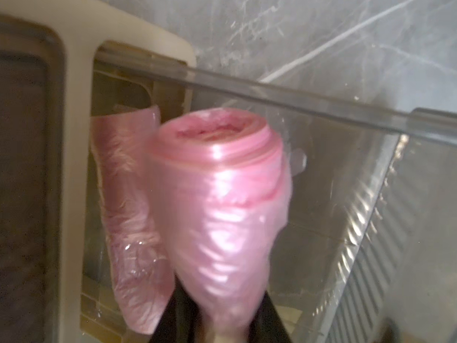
- how far the pink roll near column 142, row 272 from gripper fingers
(in metres) A rough figure will do. Tell me briefly.
- The pink roll near column 142, row 272 sits 0.04 m from the gripper's fingertips.
